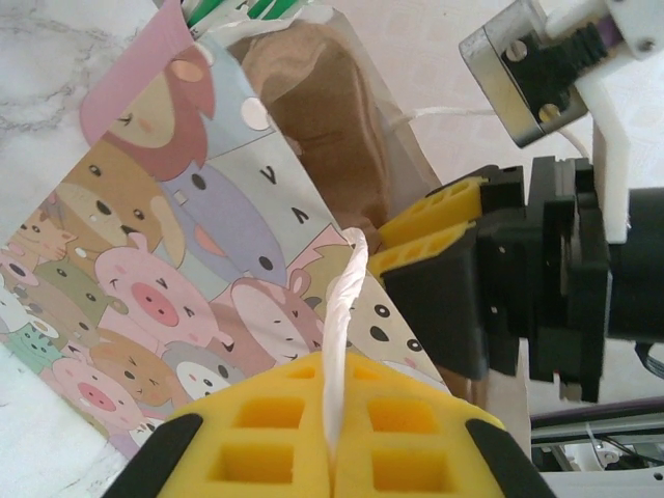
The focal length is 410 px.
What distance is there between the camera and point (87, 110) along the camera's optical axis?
36.0 cm

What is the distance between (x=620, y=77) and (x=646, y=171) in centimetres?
11.1

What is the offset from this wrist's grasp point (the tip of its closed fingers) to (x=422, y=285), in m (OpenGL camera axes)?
(0.032, 0.016, -0.052)

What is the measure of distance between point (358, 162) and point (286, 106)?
46 millimetres

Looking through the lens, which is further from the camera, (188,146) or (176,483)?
(188,146)

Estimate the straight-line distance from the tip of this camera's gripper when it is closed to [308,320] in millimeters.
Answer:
48

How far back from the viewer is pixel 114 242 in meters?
0.156

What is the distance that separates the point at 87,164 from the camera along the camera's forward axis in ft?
0.445

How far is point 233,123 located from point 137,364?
0.160 metres

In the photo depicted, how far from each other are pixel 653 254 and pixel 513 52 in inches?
3.01

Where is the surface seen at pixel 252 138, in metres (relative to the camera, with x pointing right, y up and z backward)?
(-0.021, 0.030, -0.110)

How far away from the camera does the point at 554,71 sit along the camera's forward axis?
0.372 ft

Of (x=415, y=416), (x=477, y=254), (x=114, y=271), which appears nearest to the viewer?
(x=415, y=416)

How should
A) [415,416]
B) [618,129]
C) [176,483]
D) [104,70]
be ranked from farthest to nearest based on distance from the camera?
[104,70], [618,129], [415,416], [176,483]

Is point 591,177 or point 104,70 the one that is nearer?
point 591,177

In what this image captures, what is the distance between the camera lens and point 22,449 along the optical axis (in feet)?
0.835

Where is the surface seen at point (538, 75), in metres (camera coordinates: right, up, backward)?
(0.060, 0.050, -0.116)

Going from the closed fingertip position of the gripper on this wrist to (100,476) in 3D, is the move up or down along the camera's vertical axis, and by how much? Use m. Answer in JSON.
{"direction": "down", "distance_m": 0.131}

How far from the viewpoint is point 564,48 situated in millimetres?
109

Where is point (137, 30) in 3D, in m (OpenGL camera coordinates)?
(-0.221, 0.247, -0.459)

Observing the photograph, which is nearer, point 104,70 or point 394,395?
point 394,395

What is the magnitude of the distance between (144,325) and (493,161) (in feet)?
1.543

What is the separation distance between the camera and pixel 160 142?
121 millimetres

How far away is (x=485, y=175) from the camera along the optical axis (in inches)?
7.35

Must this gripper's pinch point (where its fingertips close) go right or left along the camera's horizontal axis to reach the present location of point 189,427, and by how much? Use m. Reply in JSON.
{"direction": "left", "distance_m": 0.022}

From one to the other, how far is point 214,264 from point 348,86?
107 millimetres

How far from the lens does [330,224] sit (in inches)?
4.58
